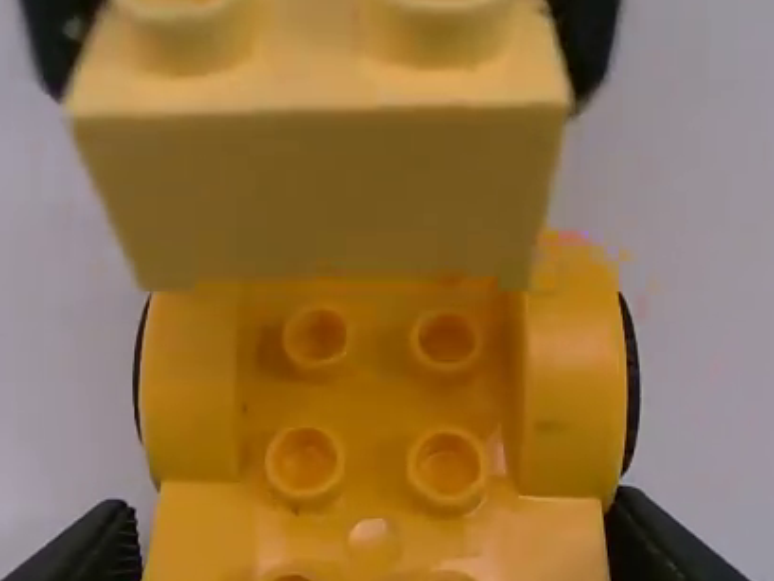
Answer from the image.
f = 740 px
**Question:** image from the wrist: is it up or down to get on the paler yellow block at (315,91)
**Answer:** Head up to aim at the paler yellow block at (315,91).

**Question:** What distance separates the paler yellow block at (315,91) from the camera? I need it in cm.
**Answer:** Roughly 4.7 cm.

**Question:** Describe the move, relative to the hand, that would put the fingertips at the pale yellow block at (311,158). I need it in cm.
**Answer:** Roughly 0.4 cm left, 5.8 cm up and 2.3 cm back.

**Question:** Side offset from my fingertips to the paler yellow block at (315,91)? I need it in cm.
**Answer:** Something like 0.3 cm left.

